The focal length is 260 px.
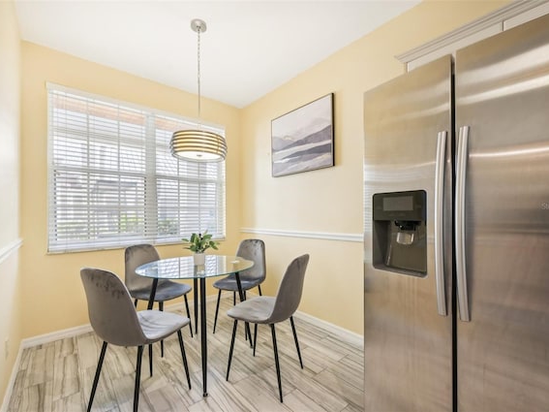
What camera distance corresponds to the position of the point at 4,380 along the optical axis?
62.3 inches

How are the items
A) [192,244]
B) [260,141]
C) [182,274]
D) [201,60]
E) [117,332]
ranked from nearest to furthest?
[117,332] < [182,274] < [192,244] < [201,60] < [260,141]

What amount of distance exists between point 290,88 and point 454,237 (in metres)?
2.61

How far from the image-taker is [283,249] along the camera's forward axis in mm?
3259

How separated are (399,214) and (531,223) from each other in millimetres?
489

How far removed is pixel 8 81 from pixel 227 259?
2.12 meters

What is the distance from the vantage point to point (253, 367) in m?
2.04

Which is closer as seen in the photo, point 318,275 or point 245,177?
point 318,275

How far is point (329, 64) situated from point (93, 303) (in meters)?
2.87

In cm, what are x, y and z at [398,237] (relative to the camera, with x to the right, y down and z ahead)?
(68, 18, 146)

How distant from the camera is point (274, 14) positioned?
84.4 inches

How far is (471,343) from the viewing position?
1.13m

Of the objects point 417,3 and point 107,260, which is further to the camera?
point 107,260

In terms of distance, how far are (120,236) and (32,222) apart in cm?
76

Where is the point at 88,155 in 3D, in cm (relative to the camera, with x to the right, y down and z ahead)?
(-197, -53, 269)

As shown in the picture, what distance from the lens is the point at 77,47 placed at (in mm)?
2474

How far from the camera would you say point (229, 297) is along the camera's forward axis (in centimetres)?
363

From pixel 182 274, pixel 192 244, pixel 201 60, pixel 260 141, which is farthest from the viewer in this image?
pixel 260 141

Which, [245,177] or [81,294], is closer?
[81,294]

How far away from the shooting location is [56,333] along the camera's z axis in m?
2.45

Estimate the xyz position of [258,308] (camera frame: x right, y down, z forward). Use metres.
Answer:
(-0.13, 0.77, 1.95)

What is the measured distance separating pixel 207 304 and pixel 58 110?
2721 mm

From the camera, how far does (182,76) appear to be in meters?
3.04
